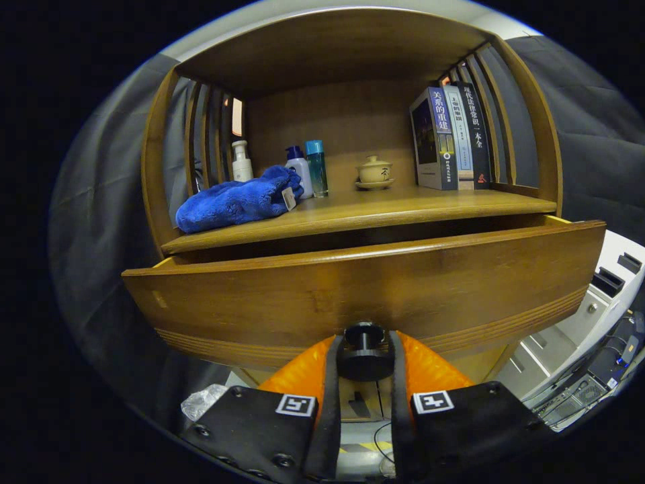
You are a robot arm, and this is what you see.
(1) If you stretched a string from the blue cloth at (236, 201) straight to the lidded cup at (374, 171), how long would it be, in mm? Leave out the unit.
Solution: 319
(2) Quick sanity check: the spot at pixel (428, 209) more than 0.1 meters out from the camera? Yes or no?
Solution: Yes
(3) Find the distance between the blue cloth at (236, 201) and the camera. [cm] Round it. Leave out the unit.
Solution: 28
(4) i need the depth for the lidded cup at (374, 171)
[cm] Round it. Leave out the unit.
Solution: 46
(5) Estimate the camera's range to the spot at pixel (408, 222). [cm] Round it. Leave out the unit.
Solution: 21
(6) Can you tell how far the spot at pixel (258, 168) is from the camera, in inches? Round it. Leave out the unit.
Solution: 23
